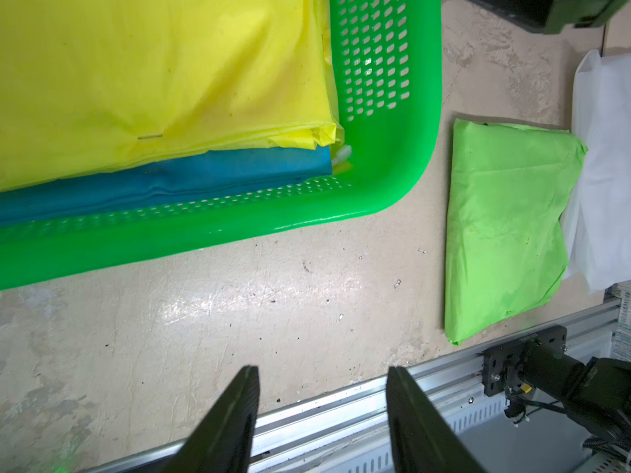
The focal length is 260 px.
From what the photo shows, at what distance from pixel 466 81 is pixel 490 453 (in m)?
0.540

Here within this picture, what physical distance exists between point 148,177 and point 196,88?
61 mm

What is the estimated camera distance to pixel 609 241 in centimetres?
38.0

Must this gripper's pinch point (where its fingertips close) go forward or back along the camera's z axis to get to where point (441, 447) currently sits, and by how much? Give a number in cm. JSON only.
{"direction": "back", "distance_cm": 3.6}

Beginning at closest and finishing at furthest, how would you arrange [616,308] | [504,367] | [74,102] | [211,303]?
[74,102] < [211,303] < [504,367] < [616,308]

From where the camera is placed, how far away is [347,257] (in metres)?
0.285

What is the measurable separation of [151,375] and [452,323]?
1.083ft

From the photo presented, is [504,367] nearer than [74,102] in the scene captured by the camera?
No

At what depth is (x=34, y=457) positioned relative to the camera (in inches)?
8.61

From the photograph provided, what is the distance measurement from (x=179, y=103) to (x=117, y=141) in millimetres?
38

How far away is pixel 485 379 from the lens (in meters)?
0.392

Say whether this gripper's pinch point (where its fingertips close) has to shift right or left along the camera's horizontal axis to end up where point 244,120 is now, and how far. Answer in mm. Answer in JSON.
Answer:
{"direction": "left", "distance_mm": 49}

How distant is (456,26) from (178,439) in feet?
1.599

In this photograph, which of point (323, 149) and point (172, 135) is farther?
point (323, 149)

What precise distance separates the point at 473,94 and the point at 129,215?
0.362 metres

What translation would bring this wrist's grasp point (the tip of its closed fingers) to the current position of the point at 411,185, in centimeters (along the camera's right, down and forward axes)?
(6.1, -8.2, 8.2)

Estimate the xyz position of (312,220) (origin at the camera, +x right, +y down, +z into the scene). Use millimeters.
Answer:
(-1, -9, 154)

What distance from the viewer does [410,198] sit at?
0.299 meters

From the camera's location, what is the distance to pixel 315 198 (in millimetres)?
161

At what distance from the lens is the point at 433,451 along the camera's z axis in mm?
59

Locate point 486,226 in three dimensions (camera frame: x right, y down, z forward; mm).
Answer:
(213, -12, 315)

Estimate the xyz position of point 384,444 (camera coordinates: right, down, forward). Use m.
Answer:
(0.090, 0.251, 0.342)

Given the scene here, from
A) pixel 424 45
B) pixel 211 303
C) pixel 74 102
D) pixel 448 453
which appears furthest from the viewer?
pixel 211 303

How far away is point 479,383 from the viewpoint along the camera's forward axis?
397 mm

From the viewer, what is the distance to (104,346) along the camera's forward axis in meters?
0.223

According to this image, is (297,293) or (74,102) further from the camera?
(297,293)

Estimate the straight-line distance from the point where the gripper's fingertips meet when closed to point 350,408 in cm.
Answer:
26.4
